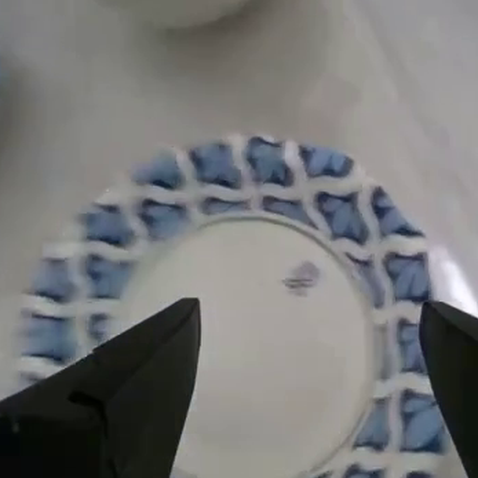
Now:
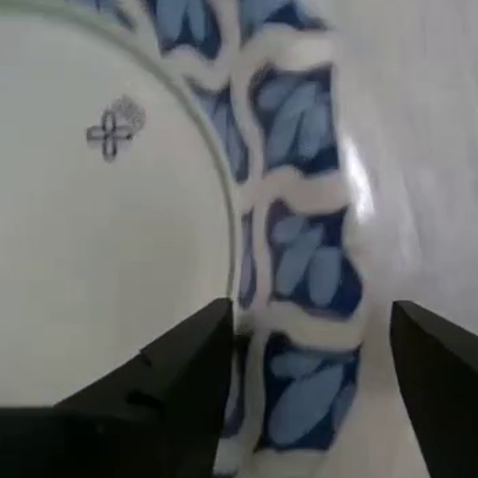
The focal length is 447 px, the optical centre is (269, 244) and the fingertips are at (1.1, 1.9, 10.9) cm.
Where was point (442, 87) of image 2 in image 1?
out of view
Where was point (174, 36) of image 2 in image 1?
[340, 233]
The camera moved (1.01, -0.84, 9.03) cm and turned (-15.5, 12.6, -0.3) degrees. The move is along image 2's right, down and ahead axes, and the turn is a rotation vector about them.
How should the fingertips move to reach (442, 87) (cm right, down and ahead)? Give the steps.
Match in image 1: out of view, so can't triangulate
Depth ≈ 13.7 cm
Right of the camera = (x - centre x) × depth / focal length = (442 - 269) × 13.7 / 447 = 5.3 cm
Down from the camera = (y - centre y) × depth / focal length = (87 - 244) × 13.7 / 447 = -4.8 cm
From the fingertips = (right, down, depth) - fingertips = (5.3, -4.8, 13.7) - (1.1, 1.9, 10.9) = (4.2, -6.7, 2.8) cm
Is that point where the fingertips would close? no
